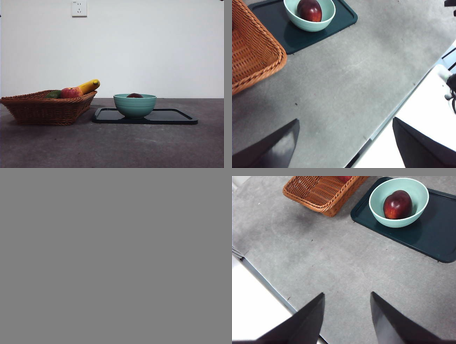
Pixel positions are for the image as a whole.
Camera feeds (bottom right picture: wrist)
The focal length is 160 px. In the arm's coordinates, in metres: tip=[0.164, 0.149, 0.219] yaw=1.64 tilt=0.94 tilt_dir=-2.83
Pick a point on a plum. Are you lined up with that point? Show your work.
Plum: pixel (397, 204)
Where the gripper would land if it went straight down: (380, 328)
Error right in the image ≈ 0.067 m
Error up in the image ≈ 0.229 m
Image right, in the arm's axes = (cos(yaw), sin(yaw)) = (cos(1.64), sin(1.64)) = (-0.069, 0.998)
Image up, in the arm's axes = (-sin(yaw), cos(yaw)) = (-0.998, -0.069)
Move = error right · image right + error up · image up = 0.067 · (-0.069, 0.998) + 0.229 · (-0.998, -0.069) = (-0.233, 0.051) m
Target = tip + move = (0.164, 0.149) + (-0.233, 0.051) = (-0.069, 0.200) m
Distance to move = √((-0.233)² + 0.051²) = 0.239 m
Lined up (within 0.02 m)? 0.239 ≥ 0.02, so no
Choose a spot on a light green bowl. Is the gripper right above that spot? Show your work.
Light green bowl: pixel (417, 193)
Where the gripper would land if it went straight down: (380, 328)
Error right in the image ≈ 0.114 m
Error up in the image ≈ 0.267 m
Image right, in the arm's axes = (cos(yaw), sin(yaw)) = (cos(1.64), sin(1.64)) = (-0.069, 0.998)
Image up, in the arm's axes = (-sin(yaw), cos(yaw)) = (-0.998, -0.069)
Move = error right · image right + error up · image up = 0.114 · (-0.069, 0.998) + 0.267 · (-0.998, -0.069) = (-0.274, 0.095) m
Target = tip + move = (0.164, 0.149) + (-0.274, 0.095) = (-0.110, 0.244) m
Distance to move = √((-0.274)² + 0.095²) = 0.290 m
Lined up (within 0.02 m)? 0.290 ≥ 0.02, so no
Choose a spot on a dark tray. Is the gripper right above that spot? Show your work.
Dark tray: pixel (439, 228)
Where the gripper would land if it went straight down: (380, 328)
Error right in the image ≈ 0.145 m
Error up in the image ≈ 0.193 m
Image right, in the arm's axes = (cos(yaw), sin(yaw)) = (cos(1.64), sin(1.64)) = (-0.069, 0.998)
Image up, in the arm's axes = (-sin(yaw), cos(yaw)) = (-0.998, -0.069)
Move = error right · image right + error up · image up = 0.145 · (-0.069, 0.998) + 0.193 · (-0.998, -0.069) = (-0.203, 0.131) m
Target = tip + move = (0.164, 0.149) + (-0.203, 0.131) = (-0.039, 0.280) m
Distance to move = √((-0.203)² + 0.131²) = 0.242 m
Lined up (within 0.02 m)? 0.242 ≥ 0.02, so no
